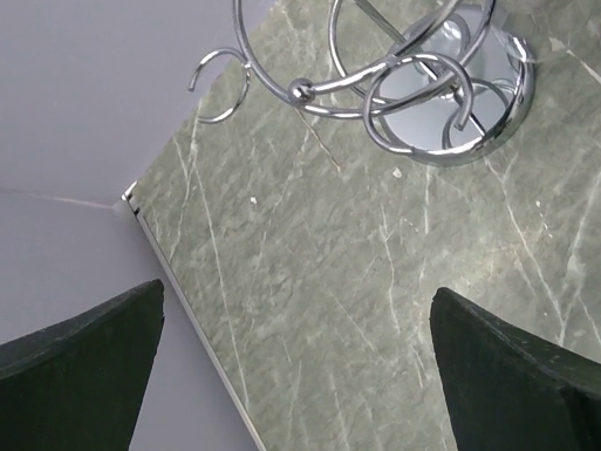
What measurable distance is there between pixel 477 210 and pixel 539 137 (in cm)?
8.1

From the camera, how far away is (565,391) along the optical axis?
0.067m

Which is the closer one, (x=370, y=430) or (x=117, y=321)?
(x=117, y=321)

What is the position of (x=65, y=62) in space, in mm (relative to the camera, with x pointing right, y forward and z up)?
(-256, 508, 177)

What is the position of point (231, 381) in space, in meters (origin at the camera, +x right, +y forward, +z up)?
(-0.087, 0.574, -0.196)

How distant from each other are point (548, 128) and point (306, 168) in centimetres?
24.9

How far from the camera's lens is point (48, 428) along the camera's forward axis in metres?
0.087

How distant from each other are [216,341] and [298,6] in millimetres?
423

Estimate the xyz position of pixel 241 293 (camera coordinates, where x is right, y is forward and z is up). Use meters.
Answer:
(-0.072, 0.570, -0.084)

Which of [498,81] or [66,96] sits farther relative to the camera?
[66,96]

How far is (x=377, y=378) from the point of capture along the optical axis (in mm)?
465

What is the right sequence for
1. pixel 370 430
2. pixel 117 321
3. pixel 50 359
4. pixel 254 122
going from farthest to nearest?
pixel 254 122 > pixel 370 430 > pixel 117 321 > pixel 50 359

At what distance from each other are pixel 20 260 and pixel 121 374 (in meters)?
0.518

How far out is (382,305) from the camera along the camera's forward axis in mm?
467

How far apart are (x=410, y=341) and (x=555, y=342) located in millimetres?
130

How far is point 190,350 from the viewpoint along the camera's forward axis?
618 mm

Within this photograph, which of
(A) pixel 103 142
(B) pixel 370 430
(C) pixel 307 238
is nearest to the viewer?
(B) pixel 370 430

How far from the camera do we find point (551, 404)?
70mm

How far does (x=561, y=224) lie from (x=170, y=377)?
46.8 cm

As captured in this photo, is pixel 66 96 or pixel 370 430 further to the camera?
pixel 66 96

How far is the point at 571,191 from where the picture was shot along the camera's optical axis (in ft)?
1.241

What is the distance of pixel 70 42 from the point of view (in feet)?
1.618

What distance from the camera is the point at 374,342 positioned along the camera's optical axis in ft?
1.541
